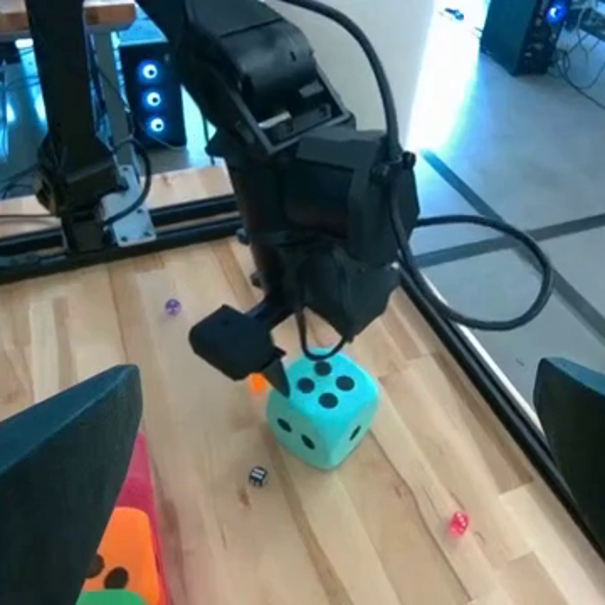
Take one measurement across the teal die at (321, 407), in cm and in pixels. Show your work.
Physical size ≈ 10.5 cm
Endpoints: (291, 450), (354, 363)
Size in pixels = √((354 - 291)² + (450 - 363)²) = 107 px
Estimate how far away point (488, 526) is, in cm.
49.5
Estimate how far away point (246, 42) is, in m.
0.32
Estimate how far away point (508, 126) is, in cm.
288.4
